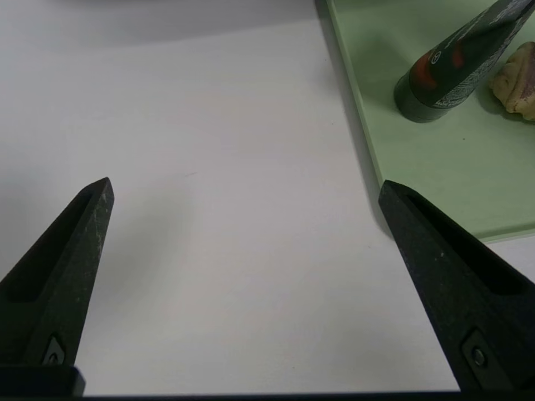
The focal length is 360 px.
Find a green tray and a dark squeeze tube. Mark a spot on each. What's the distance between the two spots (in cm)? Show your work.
Green tray: pixel (489, 163), depth ~ 29.7 cm
Dark squeeze tube: pixel (447, 73), depth ~ 24.1 cm
Difference across the image ~ 9.0 cm
Depth difference = 29.7 - 24.1 = 5.6 cm
Distance = sqrt(difference across the image**2 + depth difference**2) = sqrt(9.0**2 + 5.6**2) = 10.6 cm
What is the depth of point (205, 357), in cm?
25.7
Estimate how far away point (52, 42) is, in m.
0.315
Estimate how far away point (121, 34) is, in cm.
31.8
